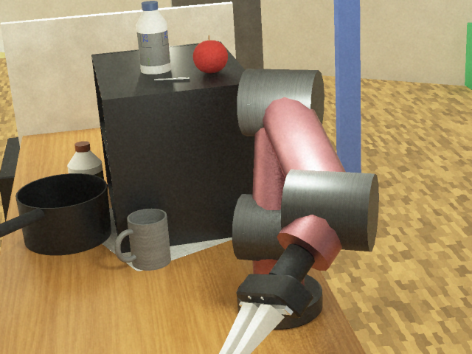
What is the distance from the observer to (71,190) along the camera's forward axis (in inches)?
68.76

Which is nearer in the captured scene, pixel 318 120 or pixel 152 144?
pixel 318 120

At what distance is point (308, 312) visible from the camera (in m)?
1.340

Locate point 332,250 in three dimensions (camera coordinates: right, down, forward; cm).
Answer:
(12.2, 9.2, 111.2)

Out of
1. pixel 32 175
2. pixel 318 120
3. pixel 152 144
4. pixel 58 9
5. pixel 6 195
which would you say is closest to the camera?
pixel 318 120

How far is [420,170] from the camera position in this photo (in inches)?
145.05

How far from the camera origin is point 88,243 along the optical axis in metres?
1.628

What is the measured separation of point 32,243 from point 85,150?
227mm

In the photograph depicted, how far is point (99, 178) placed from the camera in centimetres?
170.6

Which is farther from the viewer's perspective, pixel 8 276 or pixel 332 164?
pixel 8 276

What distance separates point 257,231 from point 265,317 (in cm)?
25.7

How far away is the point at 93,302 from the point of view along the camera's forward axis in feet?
4.762

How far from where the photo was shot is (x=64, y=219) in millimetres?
1590

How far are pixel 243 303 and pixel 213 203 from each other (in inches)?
19.75

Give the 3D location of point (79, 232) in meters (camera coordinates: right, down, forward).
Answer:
(-0.285, 0.101, 1.610)

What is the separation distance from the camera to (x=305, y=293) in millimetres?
1061

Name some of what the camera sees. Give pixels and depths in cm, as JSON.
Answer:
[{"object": "pot", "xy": [62, 222], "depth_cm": 159.2}]

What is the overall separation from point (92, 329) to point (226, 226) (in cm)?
36.2
